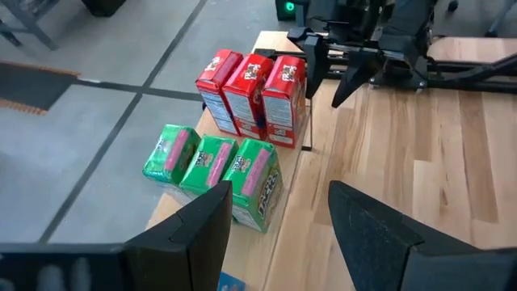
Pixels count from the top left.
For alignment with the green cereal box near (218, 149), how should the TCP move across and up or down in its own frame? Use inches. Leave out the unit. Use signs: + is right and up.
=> [-2.3, -1.9]
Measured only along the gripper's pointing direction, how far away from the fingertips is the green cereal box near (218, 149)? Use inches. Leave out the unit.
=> 7.2
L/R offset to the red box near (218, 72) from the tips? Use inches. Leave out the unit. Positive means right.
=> -2.7
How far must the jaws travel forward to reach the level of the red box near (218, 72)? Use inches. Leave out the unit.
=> 11.1
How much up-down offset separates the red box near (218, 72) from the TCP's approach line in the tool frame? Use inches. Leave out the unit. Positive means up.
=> 1.2
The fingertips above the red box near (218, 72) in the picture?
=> no
